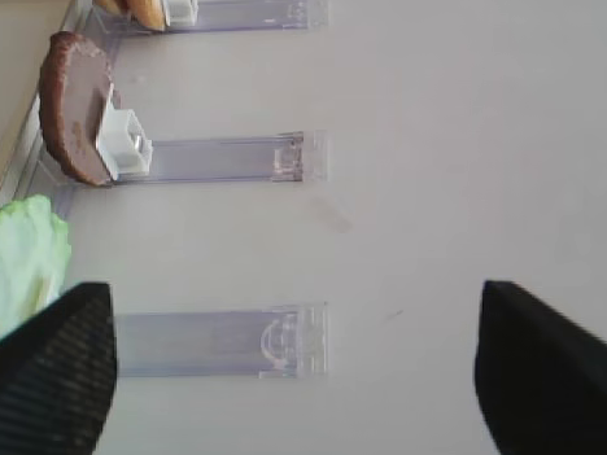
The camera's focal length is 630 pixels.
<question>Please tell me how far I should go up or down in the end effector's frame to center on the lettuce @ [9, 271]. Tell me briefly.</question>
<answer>It's 6.1 centimeters down.</answer>
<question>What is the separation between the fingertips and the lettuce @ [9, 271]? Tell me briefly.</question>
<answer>My estimate: 18.8 centimeters.</answer>
